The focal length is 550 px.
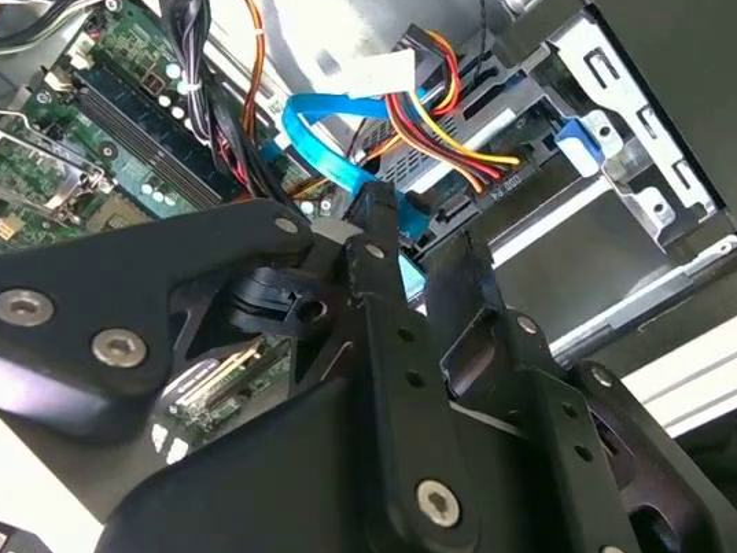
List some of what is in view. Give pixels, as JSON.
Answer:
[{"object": "blue flat wire", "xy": [306, 143]}]

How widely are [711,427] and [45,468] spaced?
0.888m

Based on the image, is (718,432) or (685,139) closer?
(685,139)

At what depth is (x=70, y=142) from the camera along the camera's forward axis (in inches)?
12.89

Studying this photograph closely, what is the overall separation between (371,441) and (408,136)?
0.129m

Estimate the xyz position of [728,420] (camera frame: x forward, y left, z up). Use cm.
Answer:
(74.2, -50.2, -20.1)

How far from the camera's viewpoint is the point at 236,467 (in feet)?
0.209

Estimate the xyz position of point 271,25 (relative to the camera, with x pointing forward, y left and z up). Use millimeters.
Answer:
(301, 54, 140)

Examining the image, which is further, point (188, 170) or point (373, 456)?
point (188, 170)

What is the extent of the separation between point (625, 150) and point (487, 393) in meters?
0.111

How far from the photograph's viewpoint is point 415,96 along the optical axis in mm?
175

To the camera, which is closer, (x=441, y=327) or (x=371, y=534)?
(x=371, y=534)

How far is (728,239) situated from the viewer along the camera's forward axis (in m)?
0.178

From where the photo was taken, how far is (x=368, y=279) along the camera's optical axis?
0.106 m

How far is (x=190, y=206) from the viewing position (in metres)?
0.348

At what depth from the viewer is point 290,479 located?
0.065 metres

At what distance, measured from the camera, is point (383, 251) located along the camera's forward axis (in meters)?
0.120
